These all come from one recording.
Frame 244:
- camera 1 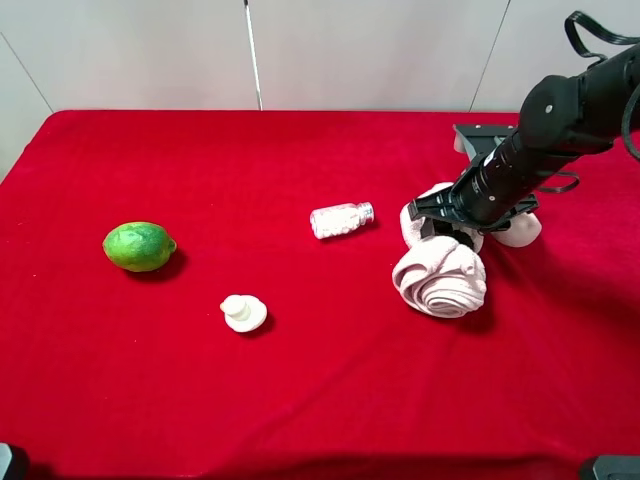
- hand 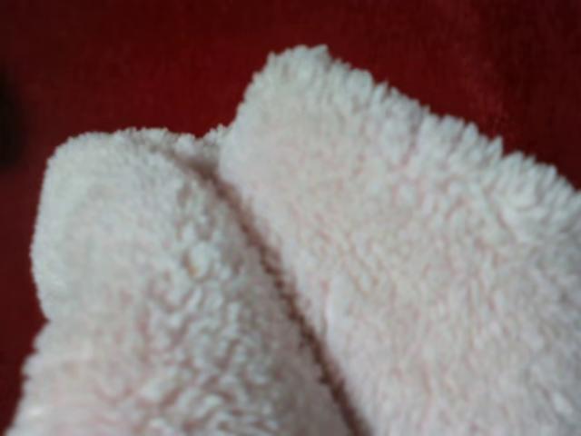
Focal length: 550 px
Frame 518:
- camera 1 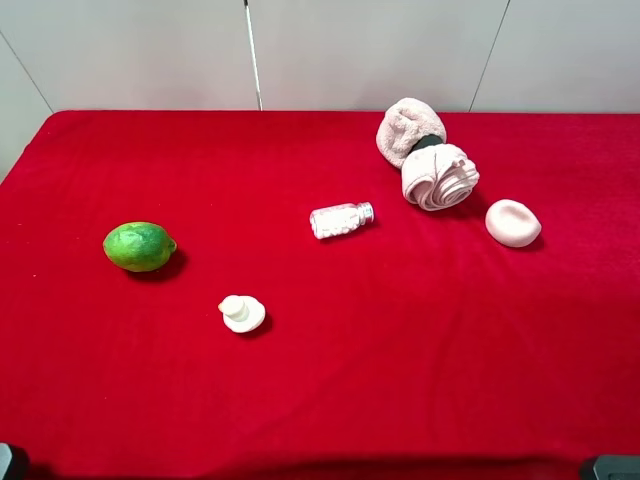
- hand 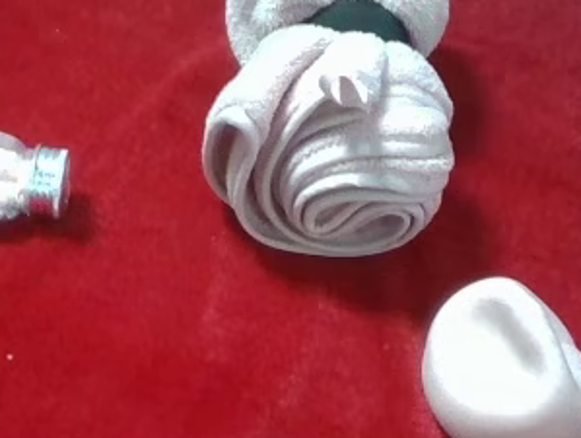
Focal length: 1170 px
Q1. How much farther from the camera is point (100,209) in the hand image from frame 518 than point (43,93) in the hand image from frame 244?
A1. 38.6 cm

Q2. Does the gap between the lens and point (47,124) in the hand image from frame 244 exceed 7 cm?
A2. yep

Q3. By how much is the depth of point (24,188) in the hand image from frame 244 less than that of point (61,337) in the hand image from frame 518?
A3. 32.9 cm

